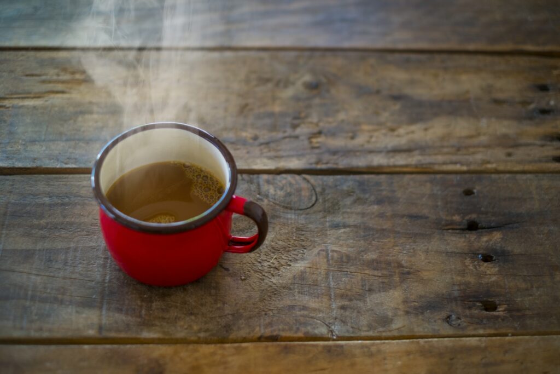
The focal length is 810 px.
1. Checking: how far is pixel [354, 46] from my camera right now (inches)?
It's roughly 27.1 in from the lens.
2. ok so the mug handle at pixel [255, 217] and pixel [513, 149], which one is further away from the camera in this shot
Pixel [513, 149] lies farther out.
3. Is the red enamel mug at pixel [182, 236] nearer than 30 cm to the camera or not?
No
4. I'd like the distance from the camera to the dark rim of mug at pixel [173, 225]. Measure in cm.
I'd say 45.9 cm.
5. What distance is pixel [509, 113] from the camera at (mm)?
Its depth is about 643 mm.
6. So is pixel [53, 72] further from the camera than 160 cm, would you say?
No
